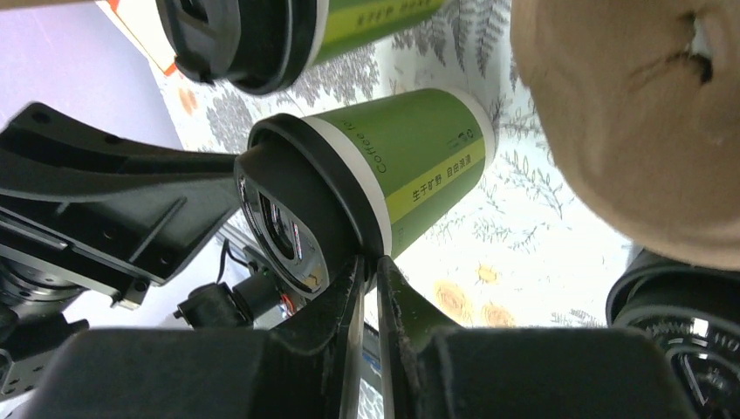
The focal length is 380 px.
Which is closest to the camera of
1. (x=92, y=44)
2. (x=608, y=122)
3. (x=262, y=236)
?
(x=608, y=122)

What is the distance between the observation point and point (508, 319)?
26.3 centimetres

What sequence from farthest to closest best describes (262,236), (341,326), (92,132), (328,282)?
(92,132), (262,236), (328,282), (341,326)

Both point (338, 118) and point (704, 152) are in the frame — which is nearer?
point (704, 152)

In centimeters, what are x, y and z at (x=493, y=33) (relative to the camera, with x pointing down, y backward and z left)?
(-8.7, -18.1, -5.8)

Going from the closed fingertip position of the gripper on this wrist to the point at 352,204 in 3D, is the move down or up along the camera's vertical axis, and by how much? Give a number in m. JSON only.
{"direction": "up", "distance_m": 0.022}

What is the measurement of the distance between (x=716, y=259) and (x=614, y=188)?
0.03 m

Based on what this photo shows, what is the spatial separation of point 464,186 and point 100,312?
807 millimetres

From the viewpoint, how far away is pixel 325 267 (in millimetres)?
138

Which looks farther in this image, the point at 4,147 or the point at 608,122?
the point at 4,147

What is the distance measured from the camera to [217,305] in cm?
53.3

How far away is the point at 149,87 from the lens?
0.68 m

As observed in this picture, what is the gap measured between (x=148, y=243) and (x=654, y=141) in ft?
0.72

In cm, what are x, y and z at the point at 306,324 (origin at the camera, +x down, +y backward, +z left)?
(2.3, -7.8, 1.4)

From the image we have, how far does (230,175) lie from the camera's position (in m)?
0.19

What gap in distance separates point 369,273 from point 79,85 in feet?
2.33

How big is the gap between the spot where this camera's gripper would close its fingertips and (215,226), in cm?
9.6

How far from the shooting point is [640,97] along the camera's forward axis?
0.11m

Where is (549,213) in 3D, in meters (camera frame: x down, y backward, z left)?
(0.000, -0.203, -0.095)

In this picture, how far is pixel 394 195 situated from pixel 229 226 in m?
0.61

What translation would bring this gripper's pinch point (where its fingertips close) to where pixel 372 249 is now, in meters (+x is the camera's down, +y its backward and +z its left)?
(-0.005, 0.009, 0.000)

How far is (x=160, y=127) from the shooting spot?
711mm

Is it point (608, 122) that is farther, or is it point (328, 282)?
point (328, 282)

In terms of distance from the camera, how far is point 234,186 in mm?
183

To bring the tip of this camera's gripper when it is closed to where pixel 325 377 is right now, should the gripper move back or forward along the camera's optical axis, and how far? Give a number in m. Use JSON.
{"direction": "back", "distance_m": 0.085}

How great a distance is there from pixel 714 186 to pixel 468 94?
12.3cm

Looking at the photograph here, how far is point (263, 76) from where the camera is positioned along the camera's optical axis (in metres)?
0.13
